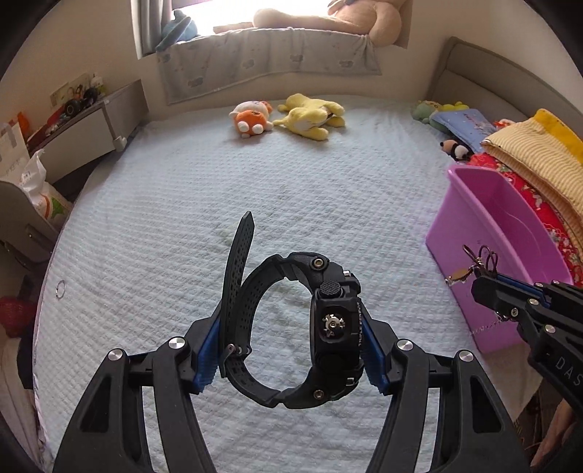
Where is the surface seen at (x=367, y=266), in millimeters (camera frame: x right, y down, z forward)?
(140, 43, 398)

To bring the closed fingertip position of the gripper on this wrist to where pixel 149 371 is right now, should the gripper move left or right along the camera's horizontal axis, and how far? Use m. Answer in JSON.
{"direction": "left", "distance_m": 0.053}

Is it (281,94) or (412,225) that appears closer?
(412,225)

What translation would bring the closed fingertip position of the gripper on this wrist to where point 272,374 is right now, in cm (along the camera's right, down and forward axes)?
(-2.8, 15.5, 15.2)

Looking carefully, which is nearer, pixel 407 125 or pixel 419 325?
pixel 419 325

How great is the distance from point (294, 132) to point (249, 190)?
32.3 centimetres

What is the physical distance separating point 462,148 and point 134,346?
116.0cm

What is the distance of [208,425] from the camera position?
0.740 feet

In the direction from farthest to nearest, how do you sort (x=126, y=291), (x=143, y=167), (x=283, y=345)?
(x=143, y=167) → (x=126, y=291) → (x=283, y=345)

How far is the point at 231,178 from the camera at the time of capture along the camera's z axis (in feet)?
1.777

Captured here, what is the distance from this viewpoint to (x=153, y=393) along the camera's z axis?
0.243 meters

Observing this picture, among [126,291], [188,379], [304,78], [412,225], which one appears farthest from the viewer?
[304,78]

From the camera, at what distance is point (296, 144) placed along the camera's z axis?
0.654 m

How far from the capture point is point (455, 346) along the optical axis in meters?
0.293

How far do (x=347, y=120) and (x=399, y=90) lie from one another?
0.677 metres

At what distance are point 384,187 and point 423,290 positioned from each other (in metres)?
0.299

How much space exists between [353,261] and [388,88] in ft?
4.107

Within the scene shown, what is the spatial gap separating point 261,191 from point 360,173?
0.275 metres

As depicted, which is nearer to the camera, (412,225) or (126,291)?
(126,291)

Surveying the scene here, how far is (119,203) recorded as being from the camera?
49.3cm

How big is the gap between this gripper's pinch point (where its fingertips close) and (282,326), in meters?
0.220

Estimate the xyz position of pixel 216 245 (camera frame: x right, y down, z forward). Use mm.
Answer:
(-147, 4, 418)

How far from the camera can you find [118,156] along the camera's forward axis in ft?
2.147

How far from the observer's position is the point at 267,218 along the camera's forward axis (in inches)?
18.34

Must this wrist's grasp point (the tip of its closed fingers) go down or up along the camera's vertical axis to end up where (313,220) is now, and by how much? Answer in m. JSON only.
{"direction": "up", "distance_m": 0.083}

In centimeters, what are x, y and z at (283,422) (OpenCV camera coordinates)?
(-1.2, 24.9, 23.8)

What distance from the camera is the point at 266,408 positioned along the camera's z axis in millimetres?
250
